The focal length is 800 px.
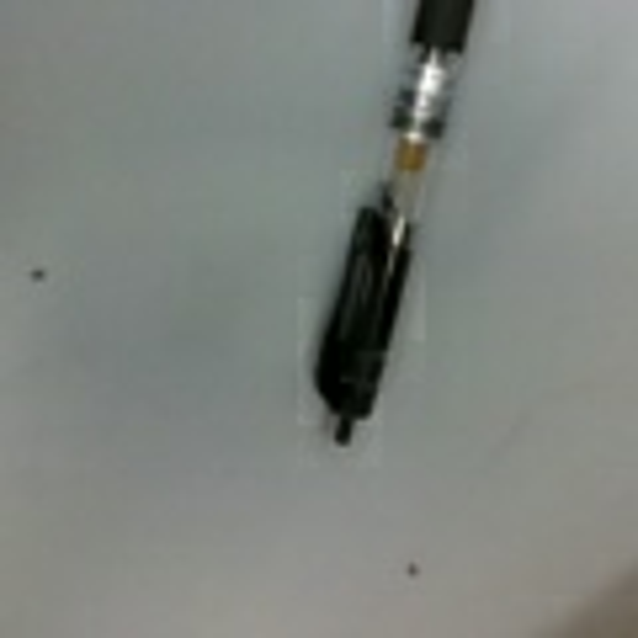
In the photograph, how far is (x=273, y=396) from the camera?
204 mm

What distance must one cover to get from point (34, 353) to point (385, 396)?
88mm

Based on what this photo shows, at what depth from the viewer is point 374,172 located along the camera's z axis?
18.9cm

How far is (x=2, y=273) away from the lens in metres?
0.194

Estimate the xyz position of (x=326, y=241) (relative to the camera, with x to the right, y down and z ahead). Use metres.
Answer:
(-0.004, -0.025, 0.193)

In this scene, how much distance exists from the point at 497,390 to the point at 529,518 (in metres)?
0.038

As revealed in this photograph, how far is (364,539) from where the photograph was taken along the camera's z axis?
0.217 m

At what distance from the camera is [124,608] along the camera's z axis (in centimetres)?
22.0

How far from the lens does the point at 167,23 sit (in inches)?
7.07

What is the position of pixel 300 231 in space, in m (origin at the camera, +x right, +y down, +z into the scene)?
(-0.011, -0.027, 0.193)

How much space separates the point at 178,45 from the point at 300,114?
0.100 ft

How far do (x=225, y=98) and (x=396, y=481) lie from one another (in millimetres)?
104

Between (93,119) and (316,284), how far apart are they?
63 millimetres

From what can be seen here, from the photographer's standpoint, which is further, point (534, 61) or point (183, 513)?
point (183, 513)

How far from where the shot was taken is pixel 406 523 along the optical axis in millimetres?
215

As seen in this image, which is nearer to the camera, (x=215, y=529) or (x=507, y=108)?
(x=507, y=108)

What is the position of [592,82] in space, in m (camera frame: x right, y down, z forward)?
(0.056, -0.059, 0.185)

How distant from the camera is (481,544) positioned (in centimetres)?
21.8

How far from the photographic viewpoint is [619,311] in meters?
0.200

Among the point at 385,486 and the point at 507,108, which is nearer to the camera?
the point at 507,108

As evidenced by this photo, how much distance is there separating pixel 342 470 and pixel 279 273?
5.5 cm
